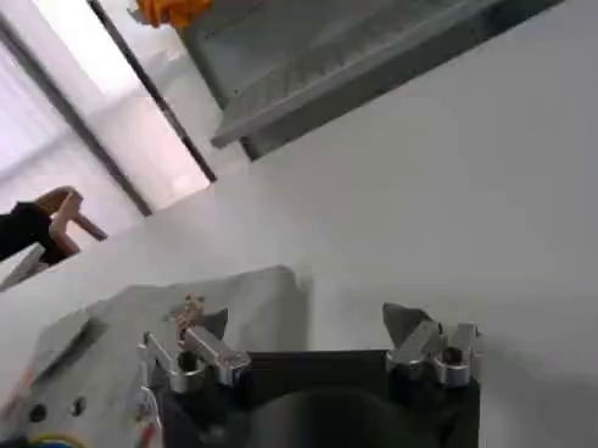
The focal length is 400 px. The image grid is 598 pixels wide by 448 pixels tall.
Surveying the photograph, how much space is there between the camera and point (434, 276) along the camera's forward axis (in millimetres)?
257

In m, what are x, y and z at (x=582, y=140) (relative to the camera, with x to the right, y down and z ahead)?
(0.204, -0.060, 0.289)

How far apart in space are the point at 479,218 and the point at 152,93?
0.911 metres

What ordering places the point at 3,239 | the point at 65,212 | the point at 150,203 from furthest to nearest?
the point at 150,203, the point at 3,239, the point at 65,212

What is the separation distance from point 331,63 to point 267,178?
73.4 cm

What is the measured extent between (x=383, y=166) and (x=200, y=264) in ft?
0.717

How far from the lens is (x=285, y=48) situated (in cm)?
138.5

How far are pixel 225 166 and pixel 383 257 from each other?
1570mm

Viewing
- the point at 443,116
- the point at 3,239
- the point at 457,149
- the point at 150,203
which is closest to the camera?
the point at 457,149

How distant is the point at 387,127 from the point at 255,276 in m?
0.248

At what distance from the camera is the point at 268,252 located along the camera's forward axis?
0.384 metres

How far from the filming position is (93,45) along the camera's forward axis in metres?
1.600

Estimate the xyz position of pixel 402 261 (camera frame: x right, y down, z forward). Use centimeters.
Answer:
(7.2, 2.6, 28.3)

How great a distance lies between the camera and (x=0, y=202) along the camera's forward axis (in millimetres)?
2040

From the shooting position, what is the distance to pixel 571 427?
0.514 feet

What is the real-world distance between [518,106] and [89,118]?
1.827 metres

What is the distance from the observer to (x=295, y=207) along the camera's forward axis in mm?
430

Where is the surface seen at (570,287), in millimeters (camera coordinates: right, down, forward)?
(139, 33, 205)

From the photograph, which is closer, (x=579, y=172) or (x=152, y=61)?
(x=579, y=172)

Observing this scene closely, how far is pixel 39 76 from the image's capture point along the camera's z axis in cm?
167.3

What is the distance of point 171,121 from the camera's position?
3.353 feet

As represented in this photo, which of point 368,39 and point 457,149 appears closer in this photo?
point 457,149

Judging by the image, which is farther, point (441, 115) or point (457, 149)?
point (441, 115)
